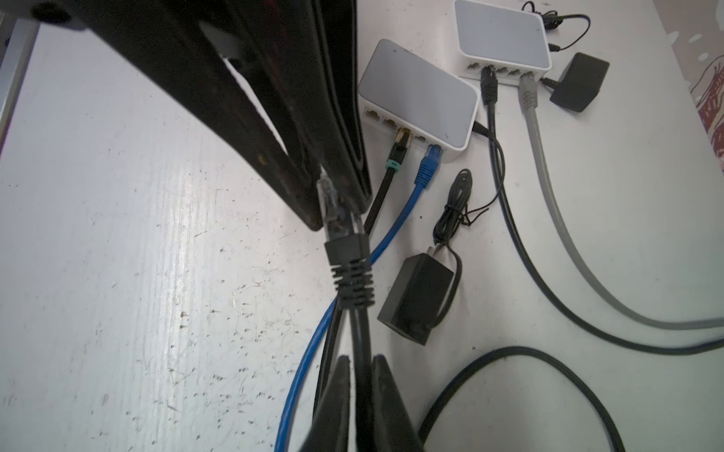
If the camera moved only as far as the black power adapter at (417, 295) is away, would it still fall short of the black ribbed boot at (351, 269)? No
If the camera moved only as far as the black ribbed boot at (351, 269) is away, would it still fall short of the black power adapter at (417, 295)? Yes
